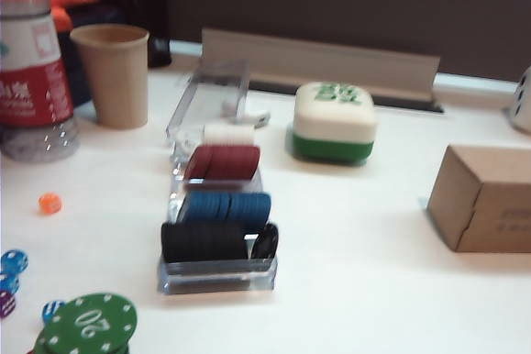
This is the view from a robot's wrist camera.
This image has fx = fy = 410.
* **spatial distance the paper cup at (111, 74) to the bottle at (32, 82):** 0.086 meters
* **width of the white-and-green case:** 0.083 meters
